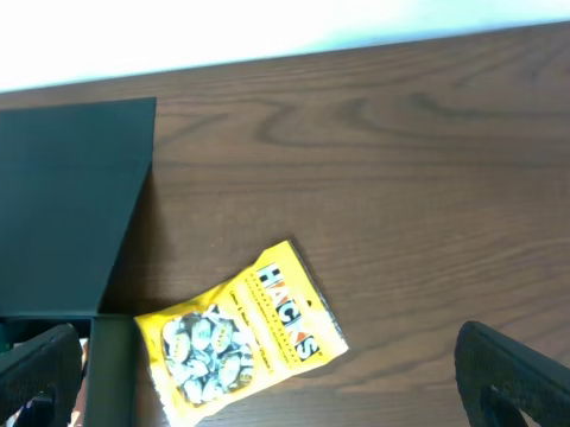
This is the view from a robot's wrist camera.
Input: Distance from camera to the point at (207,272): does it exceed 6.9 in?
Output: yes
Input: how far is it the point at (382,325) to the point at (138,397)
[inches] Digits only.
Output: 9.4
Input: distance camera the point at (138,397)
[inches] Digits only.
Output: 13.9
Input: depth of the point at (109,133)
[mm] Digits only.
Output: 425
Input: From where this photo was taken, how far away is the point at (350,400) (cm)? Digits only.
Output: 34.2
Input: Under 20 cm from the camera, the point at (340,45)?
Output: no
